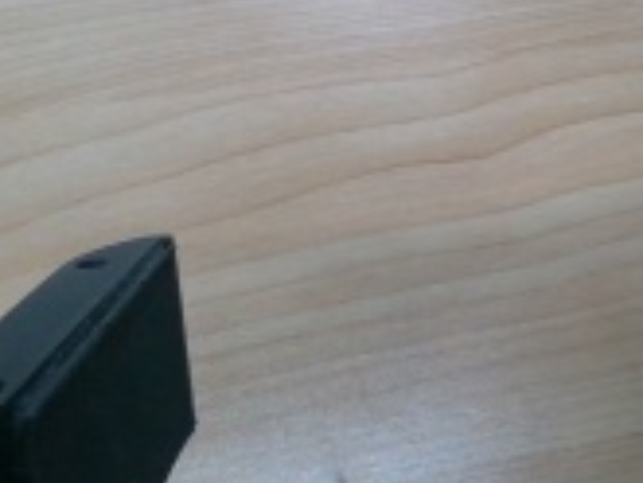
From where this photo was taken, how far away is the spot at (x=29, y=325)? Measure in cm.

about 8.7 centimeters

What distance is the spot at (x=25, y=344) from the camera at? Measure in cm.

about 8.3 centimeters

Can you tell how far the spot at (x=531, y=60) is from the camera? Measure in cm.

about 20.5 centimeters

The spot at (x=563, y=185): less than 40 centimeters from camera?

yes

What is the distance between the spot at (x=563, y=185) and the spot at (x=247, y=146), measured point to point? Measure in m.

about 0.068 meters

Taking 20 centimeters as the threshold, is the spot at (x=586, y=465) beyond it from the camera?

no

